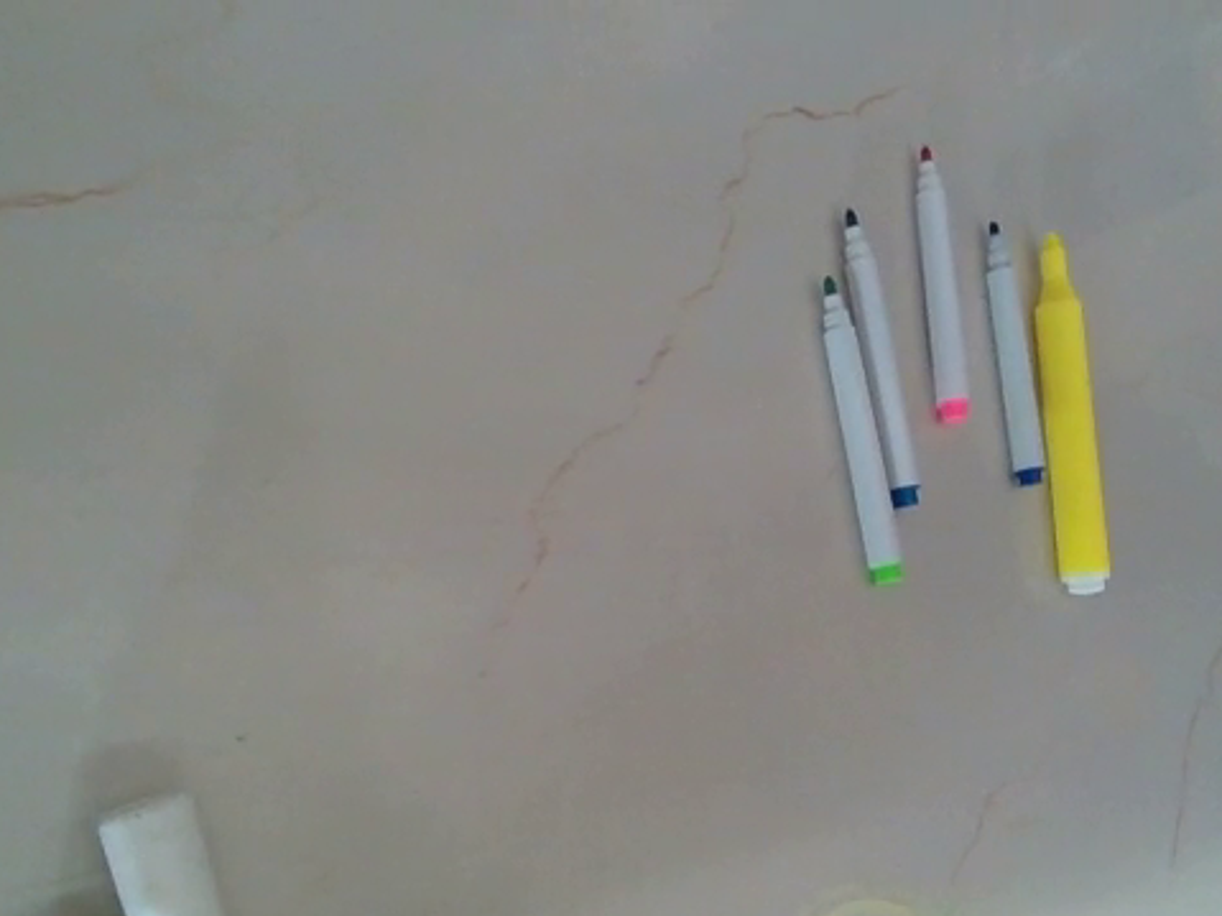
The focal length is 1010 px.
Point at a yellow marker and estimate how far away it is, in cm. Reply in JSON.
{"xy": [1060, 317], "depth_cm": 33.2}
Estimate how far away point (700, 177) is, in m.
0.265
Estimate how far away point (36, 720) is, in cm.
17.0
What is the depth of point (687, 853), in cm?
24.1
